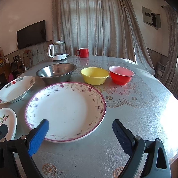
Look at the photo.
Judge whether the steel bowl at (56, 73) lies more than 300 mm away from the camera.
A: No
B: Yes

B

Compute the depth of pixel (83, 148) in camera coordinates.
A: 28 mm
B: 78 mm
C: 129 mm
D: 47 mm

C

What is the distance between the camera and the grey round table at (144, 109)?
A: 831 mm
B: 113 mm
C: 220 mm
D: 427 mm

C

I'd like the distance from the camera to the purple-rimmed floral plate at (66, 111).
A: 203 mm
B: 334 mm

A

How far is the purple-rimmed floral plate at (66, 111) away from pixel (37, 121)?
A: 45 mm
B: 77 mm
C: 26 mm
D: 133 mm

B

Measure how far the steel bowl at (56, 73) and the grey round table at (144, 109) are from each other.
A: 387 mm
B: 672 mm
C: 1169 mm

A

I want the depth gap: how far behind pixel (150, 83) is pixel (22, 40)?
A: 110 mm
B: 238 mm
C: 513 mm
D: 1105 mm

D

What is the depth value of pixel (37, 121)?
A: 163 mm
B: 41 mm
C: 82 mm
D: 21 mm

A

